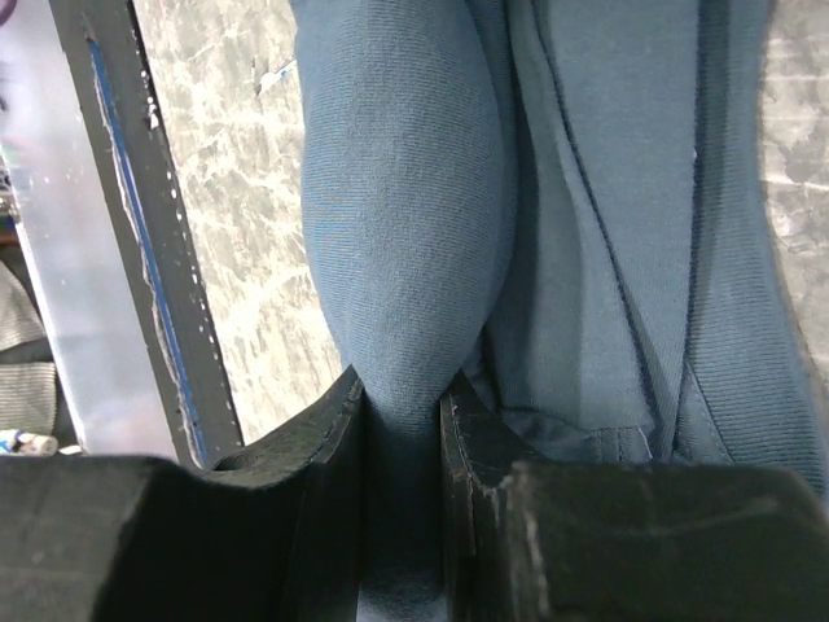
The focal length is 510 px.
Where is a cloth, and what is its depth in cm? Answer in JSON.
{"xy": [534, 217], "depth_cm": 13.3}
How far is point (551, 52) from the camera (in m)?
0.123
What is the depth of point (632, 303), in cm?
12.0
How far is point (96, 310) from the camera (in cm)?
47.7
